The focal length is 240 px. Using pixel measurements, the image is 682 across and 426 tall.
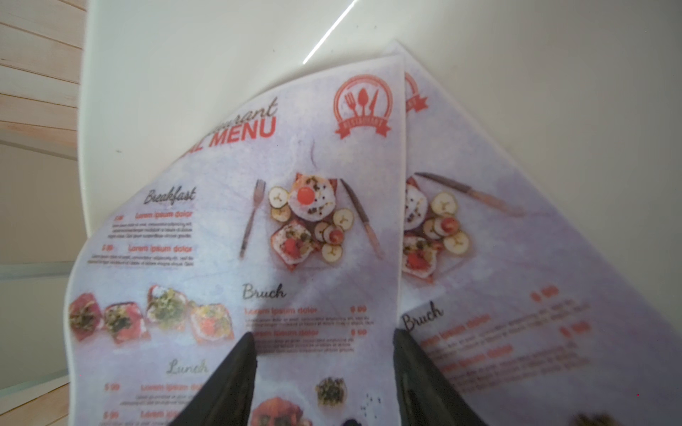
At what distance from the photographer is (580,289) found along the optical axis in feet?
0.213

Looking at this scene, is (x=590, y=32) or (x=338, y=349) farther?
(x=338, y=349)

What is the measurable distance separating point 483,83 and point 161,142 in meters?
0.135

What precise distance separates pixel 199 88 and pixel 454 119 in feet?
0.328

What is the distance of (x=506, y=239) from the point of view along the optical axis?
73 mm

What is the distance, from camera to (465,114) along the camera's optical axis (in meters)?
0.076

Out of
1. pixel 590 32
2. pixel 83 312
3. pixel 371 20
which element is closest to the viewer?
pixel 590 32

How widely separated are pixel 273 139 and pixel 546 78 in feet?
0.283

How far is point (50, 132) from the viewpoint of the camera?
513 millimetres

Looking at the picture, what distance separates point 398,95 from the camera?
84mm

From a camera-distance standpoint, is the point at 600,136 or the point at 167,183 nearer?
the point at 600,136

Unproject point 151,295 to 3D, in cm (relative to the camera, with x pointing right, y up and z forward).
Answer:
(-7.5, -3.4, 10.2)

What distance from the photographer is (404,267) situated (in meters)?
0.087

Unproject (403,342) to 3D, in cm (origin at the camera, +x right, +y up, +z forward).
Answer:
(2.6, -4.2, 8.0)

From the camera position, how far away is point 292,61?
0.100m

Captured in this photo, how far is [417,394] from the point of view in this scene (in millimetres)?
61

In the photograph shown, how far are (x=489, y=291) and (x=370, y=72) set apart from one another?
81 mm

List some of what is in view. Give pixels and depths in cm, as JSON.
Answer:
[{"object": "lilac sheet beneath", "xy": [517, 265], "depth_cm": 7.2}, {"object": "top lilac sheet", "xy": [295, 257], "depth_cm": 9.2}]
